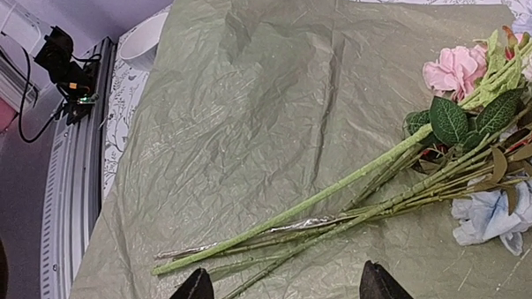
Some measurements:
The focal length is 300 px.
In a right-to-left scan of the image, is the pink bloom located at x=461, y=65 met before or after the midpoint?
before
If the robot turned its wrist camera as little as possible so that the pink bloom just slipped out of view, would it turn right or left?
left
